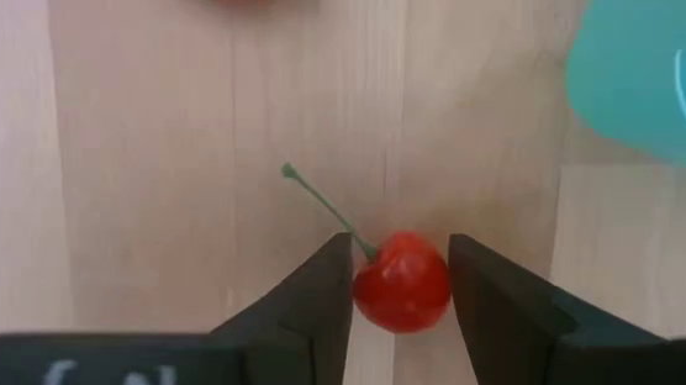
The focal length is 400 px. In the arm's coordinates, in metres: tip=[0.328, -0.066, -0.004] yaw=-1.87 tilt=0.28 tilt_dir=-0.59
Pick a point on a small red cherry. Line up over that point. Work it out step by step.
Small red cherry: pixel (401, 281)
Spot straight below the gripper: (393, 258)
Error right in the image ≈ 0.001 m
Error up in the image ≈ -0.004 m
Image right, in the arm's axes = (cos(yaw), sin(yaw)) = (cos(-1.87), sin(-1.87)) = (-0.295, -0.956)
Image up, in the arm's axes = (-sin(yaw), cos(yaw)) = (0.956, -0.295)
Move = error right × image right + error up × image up = 0.001 × (-0.295, -0.956) + (-0.004) × (0.956, -0.295) = (-0.004, 0.000) m
Target = tip + move = (0.328, -0.066) + (-0.004, 0.000) = (0.324, -0.066) m
Length of the move = √((-0.004)² + 0.000²) = 0.004 m
Lined up before the move (within 0.02 m)? 0.004 < 0.02, so yes
